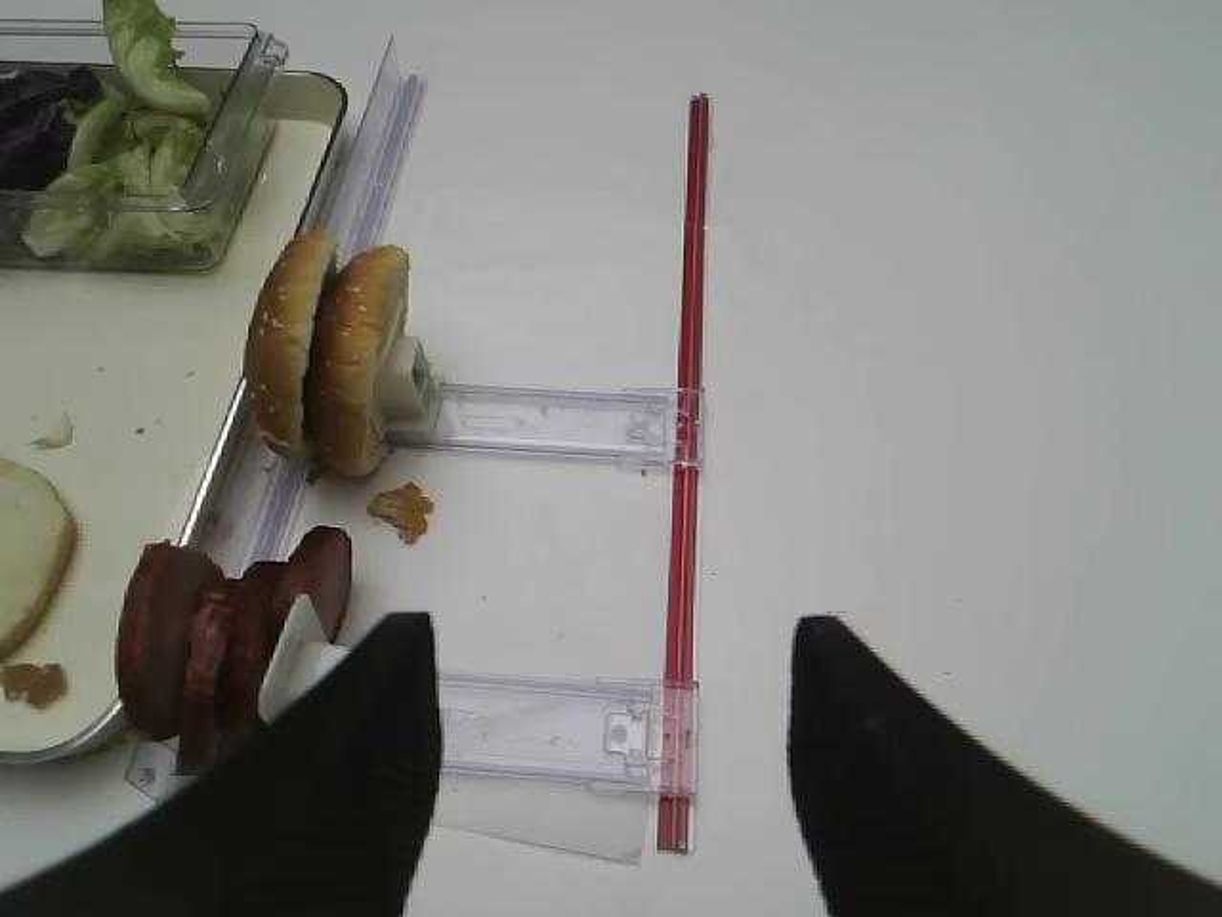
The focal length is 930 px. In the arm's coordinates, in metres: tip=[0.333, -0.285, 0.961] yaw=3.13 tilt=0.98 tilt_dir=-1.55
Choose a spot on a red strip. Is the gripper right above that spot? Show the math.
Red strip: pixel (684, 505)
Going straight down, the gripper lands: below the image
Offset right in the image ~ 0.022 m
Offset up in the image ~ 0.149 m
Image right, in the arm's axes = (cos(yaw), sin(yaw)) = (cos(3.13), sin(3.13)) = (-1.000, 0.012)
Image up, in the arm's axes = (-sin(yaw), cos(yaw)) = (-0.012, -1.000)
Move = offset right * image right + offset up * image up = 0.022 * (-1.000, 0.012) + 0.149 * (-0.012, -1.000) = (-0.024, -0.149) m
Goal = tip + move = (0.333, -0.285) + (-0.024, -0.149) = (0.309, -0.434) m
Length of the move = sqrt((-0.024)**2 + (-0.149)**2) = 0.151 m
Lined up (within 0.02 m)? 0.151 >= 0.02, so no
